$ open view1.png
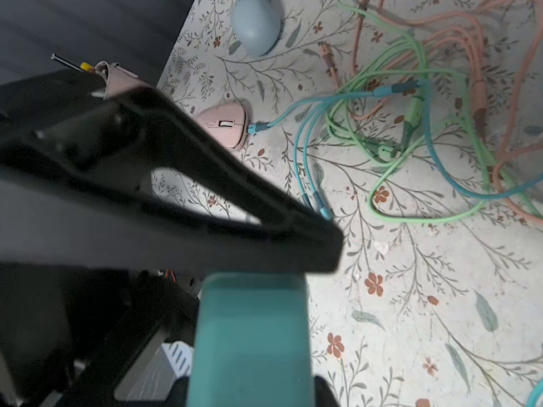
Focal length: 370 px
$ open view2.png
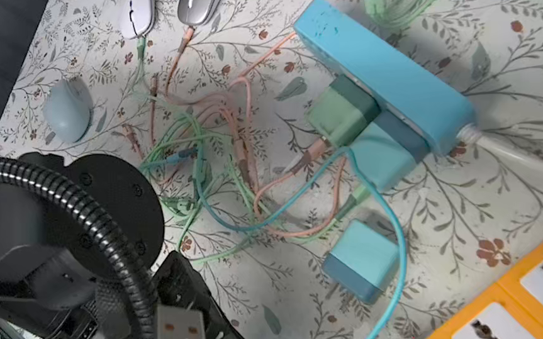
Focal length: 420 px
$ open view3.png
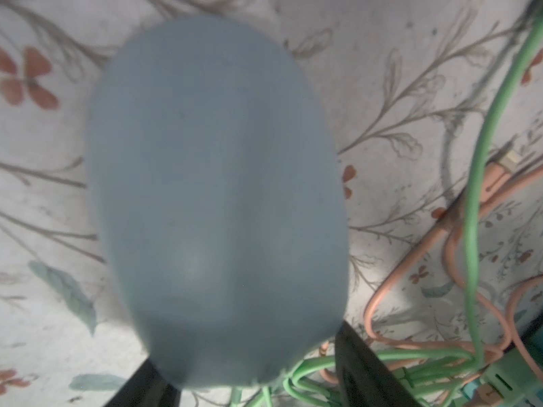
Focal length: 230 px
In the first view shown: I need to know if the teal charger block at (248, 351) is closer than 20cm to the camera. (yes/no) Yes.
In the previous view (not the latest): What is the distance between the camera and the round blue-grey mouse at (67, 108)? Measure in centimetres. Approximately 54.7cm.
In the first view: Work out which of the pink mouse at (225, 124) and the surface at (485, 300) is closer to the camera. The surface at (485, 300).
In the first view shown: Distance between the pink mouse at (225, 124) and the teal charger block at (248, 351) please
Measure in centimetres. Approximately 40.6cm.
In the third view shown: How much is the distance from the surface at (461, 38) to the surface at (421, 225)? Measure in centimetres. Approximately 6.7cm.
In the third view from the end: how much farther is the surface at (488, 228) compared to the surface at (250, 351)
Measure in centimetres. Approximately 19.8cm.
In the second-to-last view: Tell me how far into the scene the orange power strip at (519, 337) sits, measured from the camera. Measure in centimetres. Approximately 27.4cm.
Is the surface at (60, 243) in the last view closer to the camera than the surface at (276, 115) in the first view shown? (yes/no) Yes.
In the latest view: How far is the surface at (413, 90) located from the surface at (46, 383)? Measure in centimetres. Approximately 16.6cm.
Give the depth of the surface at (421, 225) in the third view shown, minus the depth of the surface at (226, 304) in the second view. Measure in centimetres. -28.2cm.
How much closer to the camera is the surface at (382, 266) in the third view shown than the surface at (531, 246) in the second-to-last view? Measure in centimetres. 20.0cm.
